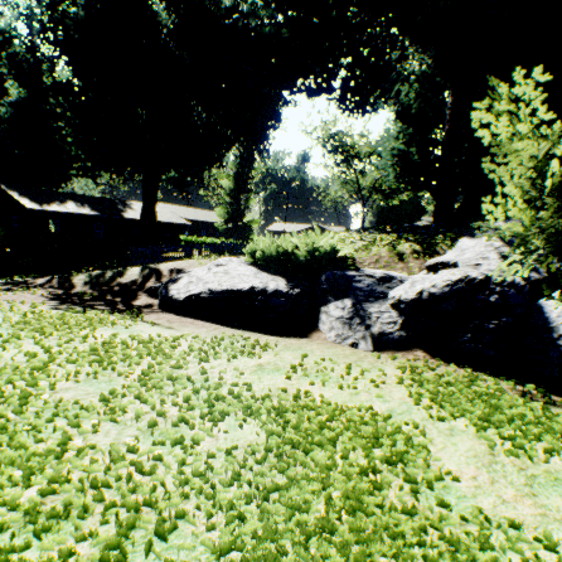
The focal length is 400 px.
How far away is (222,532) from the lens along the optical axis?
270 centimetres

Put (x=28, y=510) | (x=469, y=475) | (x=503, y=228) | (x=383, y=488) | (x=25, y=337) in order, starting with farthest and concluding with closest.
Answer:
1. (x=25, y=337)
2. (x=503, y=228)
3. (x=469, y=475)
4. (x=383, y=488)
5. (x=28, y=510)

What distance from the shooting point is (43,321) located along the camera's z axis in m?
7.21

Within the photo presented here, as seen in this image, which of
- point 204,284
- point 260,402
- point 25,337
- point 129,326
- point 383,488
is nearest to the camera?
point 383,488

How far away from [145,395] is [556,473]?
4.39 metres

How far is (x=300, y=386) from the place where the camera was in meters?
5.74

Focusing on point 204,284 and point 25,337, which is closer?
point 25,337

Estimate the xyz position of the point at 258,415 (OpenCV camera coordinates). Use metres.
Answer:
(-0.27, 1.54, 4.51)

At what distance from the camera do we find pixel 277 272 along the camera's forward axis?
1086 centimetres

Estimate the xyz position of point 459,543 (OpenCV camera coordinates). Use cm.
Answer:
(123, 185, 289)

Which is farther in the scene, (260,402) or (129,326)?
(129,326)

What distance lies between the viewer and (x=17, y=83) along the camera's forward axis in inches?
1409

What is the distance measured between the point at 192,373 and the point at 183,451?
2150 millimetres

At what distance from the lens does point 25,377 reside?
4.67 meters

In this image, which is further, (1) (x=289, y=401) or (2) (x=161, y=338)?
(2) (x=161, y=338)

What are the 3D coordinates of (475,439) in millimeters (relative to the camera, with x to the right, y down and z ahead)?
(2176, 1812, 4761)

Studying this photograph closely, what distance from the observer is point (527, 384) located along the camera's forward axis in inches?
270

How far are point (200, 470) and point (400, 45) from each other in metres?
23.7

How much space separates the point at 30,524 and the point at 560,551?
3724mm

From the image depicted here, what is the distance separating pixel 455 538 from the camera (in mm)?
2937

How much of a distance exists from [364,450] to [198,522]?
1.85 meters

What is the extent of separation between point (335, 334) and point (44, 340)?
18.2ft

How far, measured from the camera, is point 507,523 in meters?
3.25
